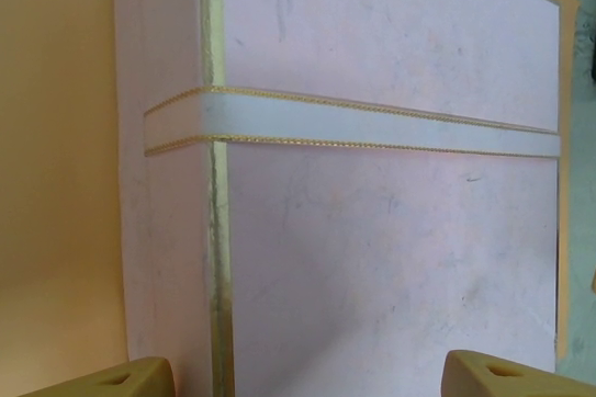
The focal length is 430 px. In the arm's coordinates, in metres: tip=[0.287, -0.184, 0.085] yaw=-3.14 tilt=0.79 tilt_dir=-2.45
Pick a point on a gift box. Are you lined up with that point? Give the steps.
Gift box: at (345, 124)
Spot straight below the gripper: (303, 371)
Gap right in the picture ≈ 0.011 m
Gap up in the picture ≈ 0.056 m
Picture right, in the arm's axes = (cos(yaw), sin(yaw)) = (cos(-3.14), sin(-3.14)) = (-1.000, -0.002)
Picture up, in the arm's axes = (-sin(yaw), cos(yaw)) = (0.002, -1.000)
Move = gap right × picture right + gap up × picture up = 0.011 × (-1.000, -0.002) + 0.056 × (0.002, -1.000) = (-0.011, -0.056) m
New position = tip + move = (0.287, -0.184) + (-0.011, -0.056) = (0.276, -0.240) m
Distance to move = √((-0.011)² + (-0.056)²) = 0.057 m
Lined up (within 0.02 m)? 0.057 ≥ 0.02, so no
